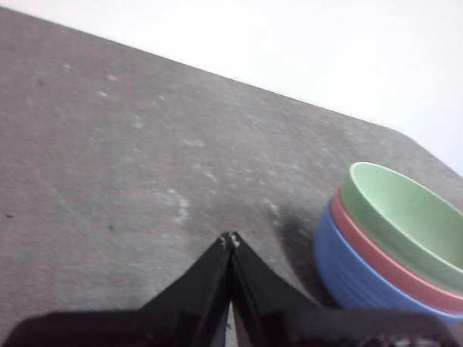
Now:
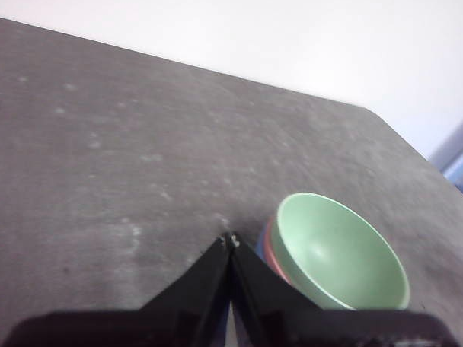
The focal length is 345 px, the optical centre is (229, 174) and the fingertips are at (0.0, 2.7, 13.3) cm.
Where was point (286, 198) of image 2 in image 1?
[354, 164]
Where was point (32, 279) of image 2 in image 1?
[74, 231]
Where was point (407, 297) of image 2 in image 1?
out of view
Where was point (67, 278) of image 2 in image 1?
[112, 234]
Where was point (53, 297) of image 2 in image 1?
[97, 251]
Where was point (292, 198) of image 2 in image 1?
[359, 165]
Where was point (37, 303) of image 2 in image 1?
[79, 254]
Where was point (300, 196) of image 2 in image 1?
[368, 165]
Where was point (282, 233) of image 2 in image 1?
[357, 189]
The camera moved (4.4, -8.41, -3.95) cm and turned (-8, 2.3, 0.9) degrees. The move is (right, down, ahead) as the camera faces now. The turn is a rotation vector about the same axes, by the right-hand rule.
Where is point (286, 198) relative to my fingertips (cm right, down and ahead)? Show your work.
In image 1: (354, 164)
Lens distortion: small
Corrected for the turn = (354, 164) rotated by (8, -2.3, -0.9) degrees = (340, 114)
Disparity in y = 114 - 198 = -84 px
Pixels from centre = 114 - 174 = -60 px
Depth = (focal length * move down - pixels from centre * move ahead) / disparity = (345 * (-8.41) - (-60) * (-3.95)) / (-84) = (-2901.45 - 237) / (-84) = -3138.45 / (-84) = 37.4 cm
Right of the camera = (x - centre x) * depth / focal length = (286 - 229) * 37.4 / 345 = 6.2 cm
Down from the camera = (y - centre y) * depth / focal length = (198 - 174) * 37.4 / 345 = 2.6 cm
Offset = (right, down, depth) - fingertips = (6.2, 2.6, 37.4) - (0.0, 2.7, 13.3) = (6.2, -0.1, 24.1) cm
Would the fingertips close on that exact spot? no
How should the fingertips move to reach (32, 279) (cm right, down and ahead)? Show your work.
In image 1: (74, 231)
Lens distortion: small
Corrected for the turn = (74, 231) rotated by (8, -2.3, -0.9) degrees = (60, 185)
Disparity in y = 185 - 279 = -94 px
Pixels from centre = 185 - 174 = 11 px
Depth = (focal length * move down - pixels from centre * move ahead) / disparity = (345 * (-8.41) - 11 * (-3.95)) / (-94) = (-2901.45 - (-43.45)) / (-94) = -2858 / (-94) = 30.4 cm
Right of the camera = (x - centre x) * depth / focal length = (32 - 229) * 30.4 / 345 = -17.4 cm
Down from the camera = (y - centre y) * depth / focal length = (279 - 174) * 30.4 / 345 = 9.3 cm
Offset = (right, down, depth) - fingertips = (-17.4, 9.3, 30.4) - (0.0, 2.7, 13.3) = (-17.4, 6.6, 17.1) cm
Would the fingertips close on that exact spot? no
